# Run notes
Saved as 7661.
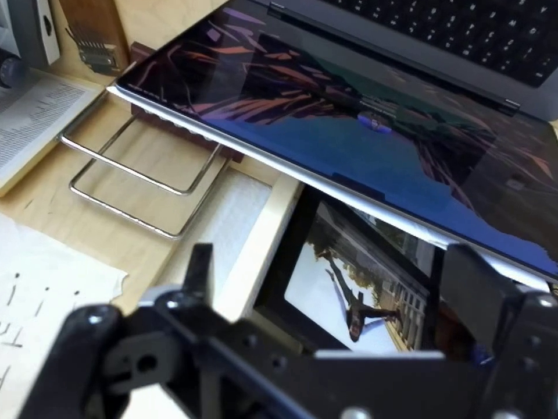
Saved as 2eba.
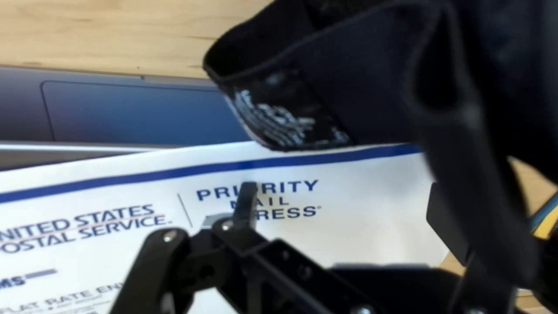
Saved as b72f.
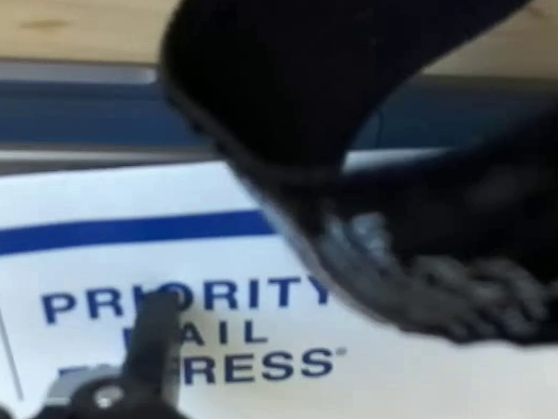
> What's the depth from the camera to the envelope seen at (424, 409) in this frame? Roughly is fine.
Around 8 inches.
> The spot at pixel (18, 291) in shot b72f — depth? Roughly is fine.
About 6 inches from the camera.
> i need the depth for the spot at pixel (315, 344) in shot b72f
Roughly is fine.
Its depth is about 7 inches.
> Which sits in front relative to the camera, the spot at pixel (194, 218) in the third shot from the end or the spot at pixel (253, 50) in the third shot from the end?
The spot at pixel (253, 50) in the third shot from the end, it seems.
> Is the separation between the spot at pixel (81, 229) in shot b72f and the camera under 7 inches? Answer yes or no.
Yes
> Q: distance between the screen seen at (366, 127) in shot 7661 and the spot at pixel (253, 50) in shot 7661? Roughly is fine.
Approximately 5 inches.
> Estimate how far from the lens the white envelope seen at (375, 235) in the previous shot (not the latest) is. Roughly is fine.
Maybe 8 inches.
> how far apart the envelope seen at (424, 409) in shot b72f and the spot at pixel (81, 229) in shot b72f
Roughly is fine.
~4 inches
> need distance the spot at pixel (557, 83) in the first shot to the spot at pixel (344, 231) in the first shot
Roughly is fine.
I'd say 10 inches.
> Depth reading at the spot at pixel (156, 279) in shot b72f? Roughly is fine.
6 inches or so.
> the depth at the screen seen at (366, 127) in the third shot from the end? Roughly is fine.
Its depth is about 13 inches.
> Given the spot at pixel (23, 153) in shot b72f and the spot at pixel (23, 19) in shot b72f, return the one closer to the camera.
The spot at pixel (23, 153) in shot b72f sits closer.
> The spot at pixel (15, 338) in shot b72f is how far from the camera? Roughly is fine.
Maybe 6 inches.
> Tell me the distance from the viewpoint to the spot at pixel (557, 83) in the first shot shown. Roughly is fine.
It's roughly 17 inches from the lens.
